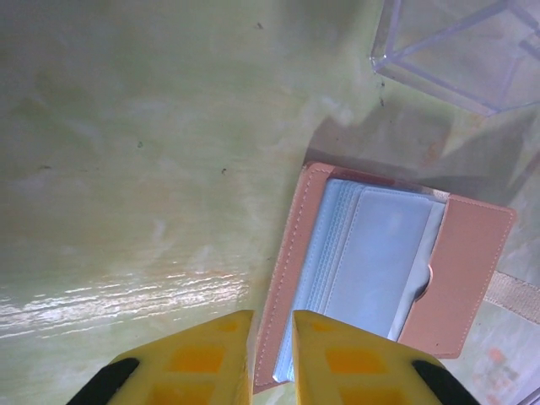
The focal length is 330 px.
For this image, determine the depth of point (514, 352). Measure in meters. Just the number.
Answer:
0.380
I want to know how far point (318, 275) is from the card holder @ (380, 270). Measure in meters. Just the number.
Answer:
0.037
Could you check if the card holder @ (380, 270) is closer to the camera than 0.095m?
Answer:
No.
Work out whether point (248, 45) or point (345, 202) is the more distant one.
Answer:
point (345, 202)
Out of point (353, 308) and point (91, 145), which is closer in?
Answer:
point (91, 145)
Determine whether point (318, 275) is located at a distance greater than 0.2m from the camera.
Answer:
No.
From this vantage point, how far off is point (381, 134)? Measure in meters. Just the number.
Answer:
0.150
In three-dimensional space, how far apart are point (91, 145) and point (514, 352)? Measure in meters. Just the number.
Answer:
0.480
